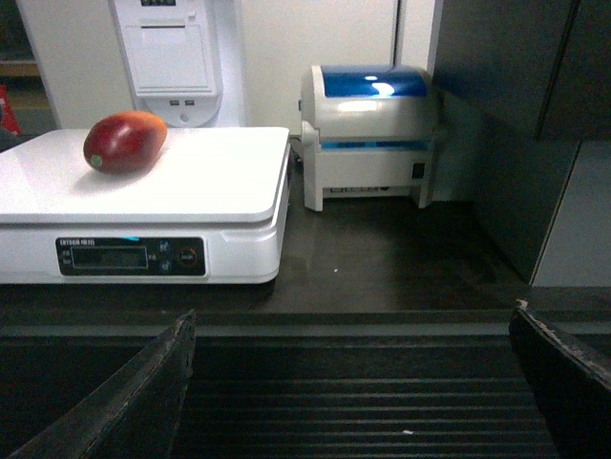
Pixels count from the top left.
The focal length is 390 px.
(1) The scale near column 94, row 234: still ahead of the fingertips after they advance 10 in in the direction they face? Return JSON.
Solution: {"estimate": false}
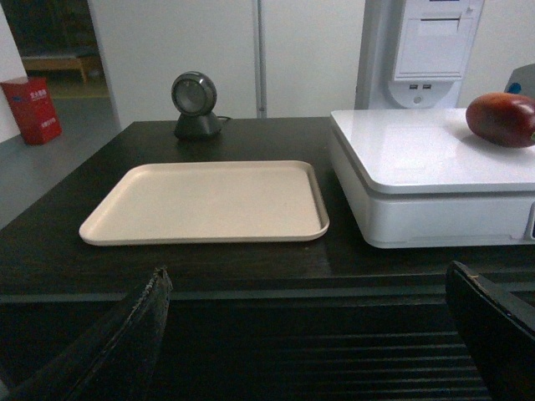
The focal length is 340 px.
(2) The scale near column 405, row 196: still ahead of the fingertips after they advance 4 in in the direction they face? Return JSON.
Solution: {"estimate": true}
